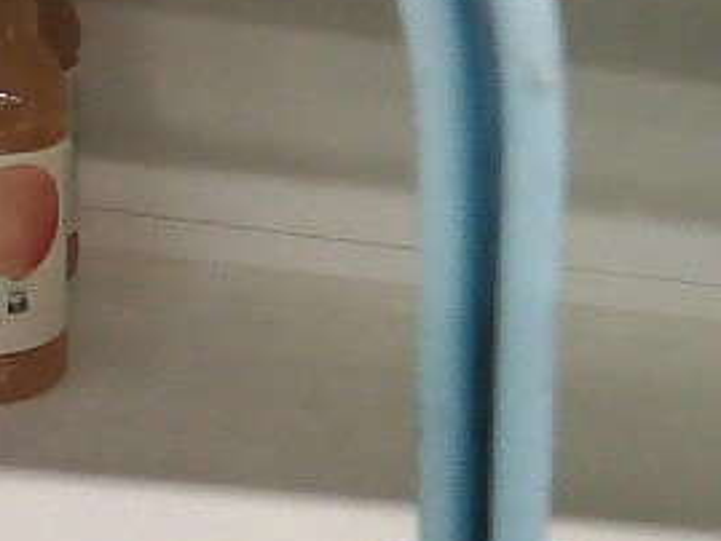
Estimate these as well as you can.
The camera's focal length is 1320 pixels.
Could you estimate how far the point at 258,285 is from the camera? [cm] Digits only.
65.0

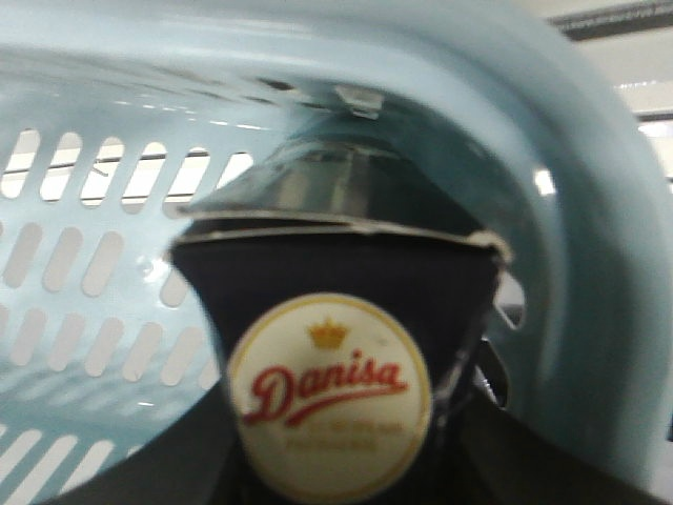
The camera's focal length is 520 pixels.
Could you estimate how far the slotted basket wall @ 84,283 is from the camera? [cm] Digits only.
24.8

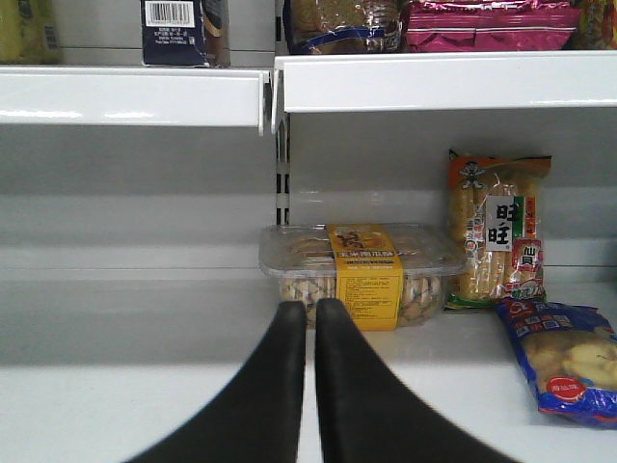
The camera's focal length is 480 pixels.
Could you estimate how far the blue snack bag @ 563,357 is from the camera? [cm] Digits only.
45.6

